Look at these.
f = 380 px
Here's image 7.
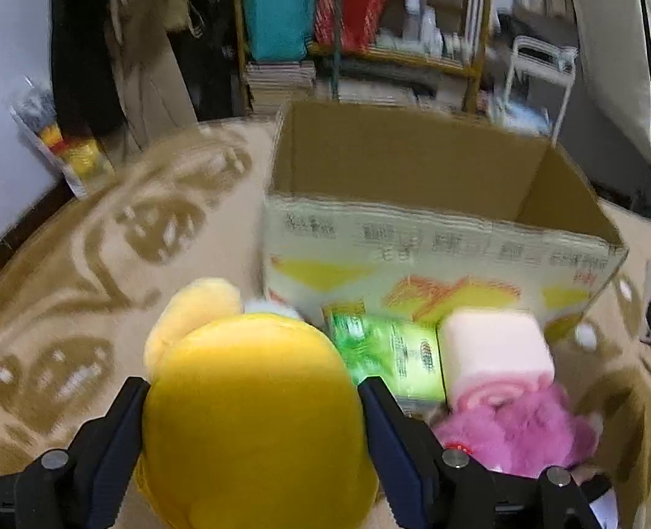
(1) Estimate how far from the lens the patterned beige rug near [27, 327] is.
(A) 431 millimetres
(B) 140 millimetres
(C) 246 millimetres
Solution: C
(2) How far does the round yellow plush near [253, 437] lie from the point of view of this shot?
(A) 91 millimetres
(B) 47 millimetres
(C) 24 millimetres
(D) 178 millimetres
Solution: A
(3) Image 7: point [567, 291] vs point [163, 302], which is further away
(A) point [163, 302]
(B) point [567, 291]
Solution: A
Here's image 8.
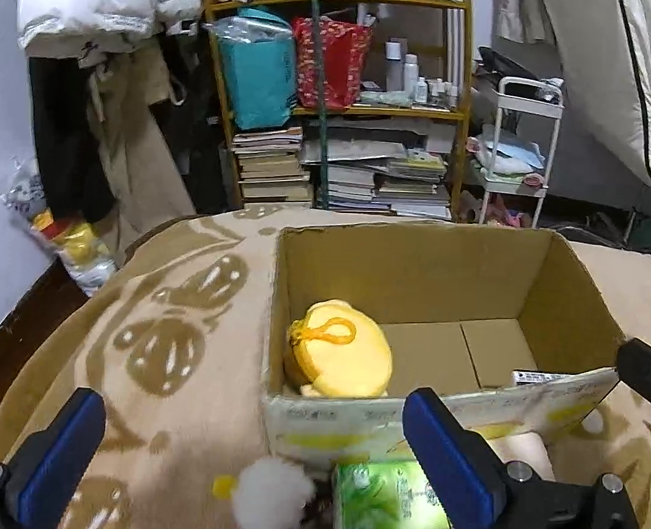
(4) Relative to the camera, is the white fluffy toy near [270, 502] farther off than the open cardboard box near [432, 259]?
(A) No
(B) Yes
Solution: A
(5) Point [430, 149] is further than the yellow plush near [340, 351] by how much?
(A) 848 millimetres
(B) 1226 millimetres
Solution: A
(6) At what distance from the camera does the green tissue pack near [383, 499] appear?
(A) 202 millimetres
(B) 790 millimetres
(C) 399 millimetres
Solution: A
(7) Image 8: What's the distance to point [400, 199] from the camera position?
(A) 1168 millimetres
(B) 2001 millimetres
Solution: A
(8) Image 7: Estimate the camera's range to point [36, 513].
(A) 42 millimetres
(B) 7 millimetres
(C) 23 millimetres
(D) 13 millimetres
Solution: A
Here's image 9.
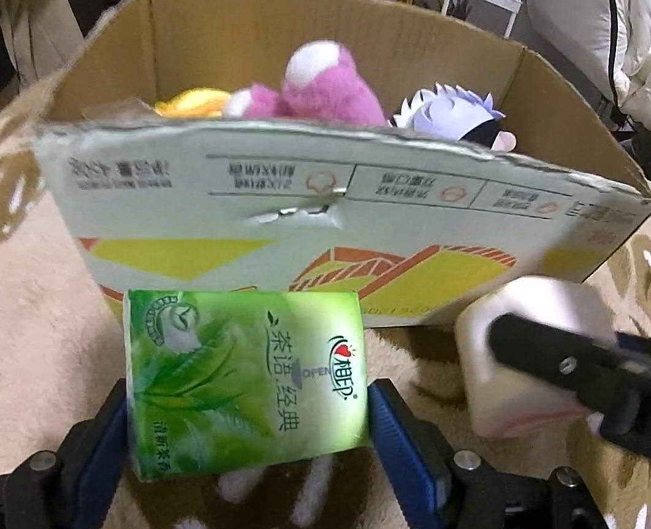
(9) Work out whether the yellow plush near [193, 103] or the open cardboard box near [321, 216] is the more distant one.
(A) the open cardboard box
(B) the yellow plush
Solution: B
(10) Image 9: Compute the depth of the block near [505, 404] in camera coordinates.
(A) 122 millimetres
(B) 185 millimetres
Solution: A
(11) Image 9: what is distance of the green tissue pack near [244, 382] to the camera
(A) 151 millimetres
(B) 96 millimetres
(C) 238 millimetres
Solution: B
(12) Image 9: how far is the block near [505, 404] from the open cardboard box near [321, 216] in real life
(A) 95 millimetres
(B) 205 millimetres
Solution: A
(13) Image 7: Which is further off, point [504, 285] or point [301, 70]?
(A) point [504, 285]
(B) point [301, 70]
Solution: B
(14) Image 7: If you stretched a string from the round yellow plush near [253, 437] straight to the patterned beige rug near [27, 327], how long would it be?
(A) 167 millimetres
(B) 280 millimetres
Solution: B
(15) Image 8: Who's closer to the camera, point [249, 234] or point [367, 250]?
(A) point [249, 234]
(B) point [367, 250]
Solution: B
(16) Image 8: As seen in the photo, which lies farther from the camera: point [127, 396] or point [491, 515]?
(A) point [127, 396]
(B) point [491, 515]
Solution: A
